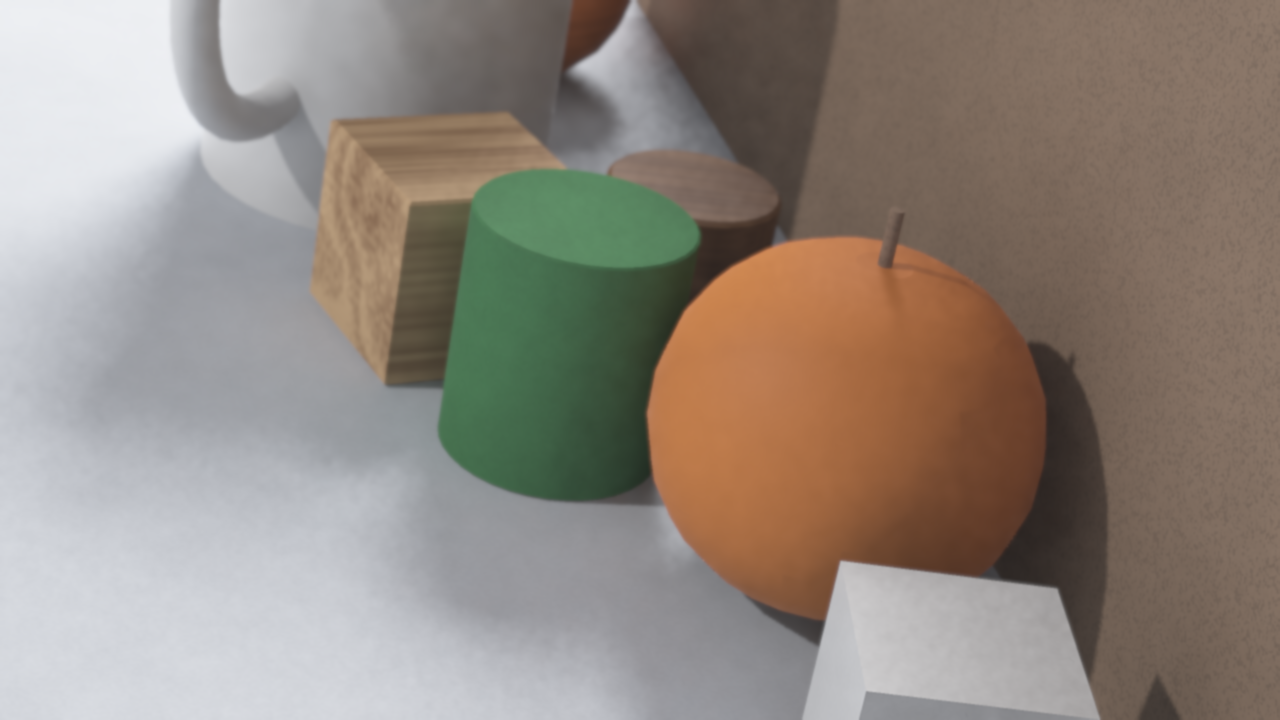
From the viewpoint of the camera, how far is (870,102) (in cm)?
52.8

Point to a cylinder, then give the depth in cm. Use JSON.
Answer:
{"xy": [563, 331], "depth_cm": 43.9}

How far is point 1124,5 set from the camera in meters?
0.42

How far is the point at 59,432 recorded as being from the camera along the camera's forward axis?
0.45m

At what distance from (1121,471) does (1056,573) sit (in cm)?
2.9

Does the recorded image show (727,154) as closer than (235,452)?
No

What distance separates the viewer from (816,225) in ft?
1.82

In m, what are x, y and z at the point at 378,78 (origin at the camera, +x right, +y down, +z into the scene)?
(-0.054, -0.058, 0.520)

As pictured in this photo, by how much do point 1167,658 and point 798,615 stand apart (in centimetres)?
6.7

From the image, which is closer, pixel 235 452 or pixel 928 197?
pixel 235 452

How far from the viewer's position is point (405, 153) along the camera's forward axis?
1.587ft

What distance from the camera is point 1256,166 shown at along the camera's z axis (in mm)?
377

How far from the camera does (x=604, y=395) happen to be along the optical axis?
44.6cm

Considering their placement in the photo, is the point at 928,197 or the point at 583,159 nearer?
the point at 928,197

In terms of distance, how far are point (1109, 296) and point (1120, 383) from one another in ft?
0.05

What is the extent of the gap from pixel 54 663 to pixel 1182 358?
181mm

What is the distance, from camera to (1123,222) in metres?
0.42

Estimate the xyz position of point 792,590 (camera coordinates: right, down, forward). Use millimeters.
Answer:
(25, 38, 413)
